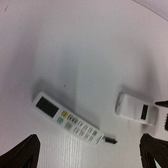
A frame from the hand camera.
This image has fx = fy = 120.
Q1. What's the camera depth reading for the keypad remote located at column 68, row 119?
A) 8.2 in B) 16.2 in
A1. A

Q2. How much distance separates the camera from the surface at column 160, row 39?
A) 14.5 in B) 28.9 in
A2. A

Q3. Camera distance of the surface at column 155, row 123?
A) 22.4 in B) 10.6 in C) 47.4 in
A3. B

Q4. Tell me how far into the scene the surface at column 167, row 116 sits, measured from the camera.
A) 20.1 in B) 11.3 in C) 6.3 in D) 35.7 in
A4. C

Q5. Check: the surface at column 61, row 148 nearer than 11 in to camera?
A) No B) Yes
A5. B

